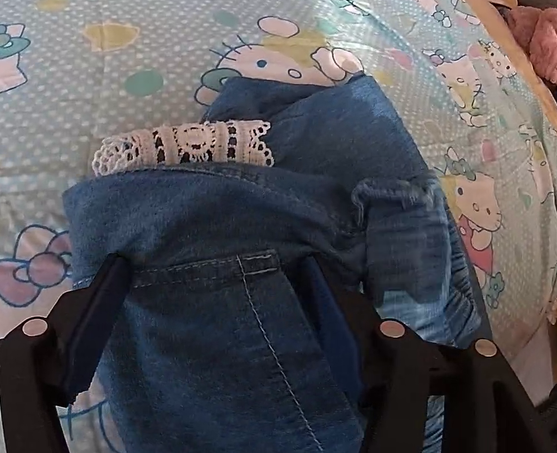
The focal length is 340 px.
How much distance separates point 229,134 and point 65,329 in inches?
3.82

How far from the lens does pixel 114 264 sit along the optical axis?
91mm

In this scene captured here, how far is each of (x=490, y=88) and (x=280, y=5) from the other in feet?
0.968

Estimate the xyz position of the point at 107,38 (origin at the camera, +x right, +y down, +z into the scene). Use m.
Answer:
(-0.100, -0.112, 0.165)

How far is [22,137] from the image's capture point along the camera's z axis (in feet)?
0.415

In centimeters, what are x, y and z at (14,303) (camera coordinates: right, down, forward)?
(-10.0, 3.5, 10.3)

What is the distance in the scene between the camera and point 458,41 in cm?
37.8

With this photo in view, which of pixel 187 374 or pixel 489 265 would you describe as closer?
pixel 187 374

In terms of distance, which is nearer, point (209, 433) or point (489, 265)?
point (209, 433)

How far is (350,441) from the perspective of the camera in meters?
0.089

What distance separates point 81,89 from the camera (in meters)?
0.148

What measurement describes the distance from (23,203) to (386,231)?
148 mm

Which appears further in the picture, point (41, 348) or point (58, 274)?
point (58, 274)

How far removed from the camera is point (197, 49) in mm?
187

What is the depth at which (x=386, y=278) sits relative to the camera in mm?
113

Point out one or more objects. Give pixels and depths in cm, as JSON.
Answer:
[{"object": "blue denim pants", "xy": [269, 245], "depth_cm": 10.9}]

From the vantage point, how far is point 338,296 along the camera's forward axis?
0.095m

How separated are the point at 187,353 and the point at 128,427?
0.035m
